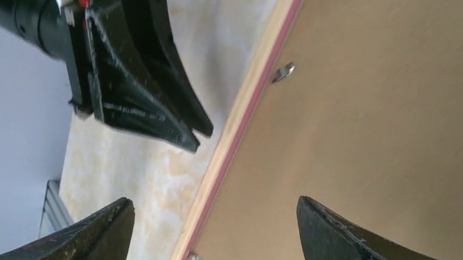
1. Quick one: is the brown backing board at [391, 133] leftward of the tool tip? (Y/N)
N
2. How far does the arm still need to advance before the fingertips are even with the brown backing board at [391, 133]? (Unit: cm)
Approx. 5.3 centimetres.
